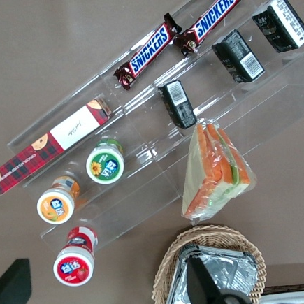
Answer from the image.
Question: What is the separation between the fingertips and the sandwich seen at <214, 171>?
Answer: 20.5 cm

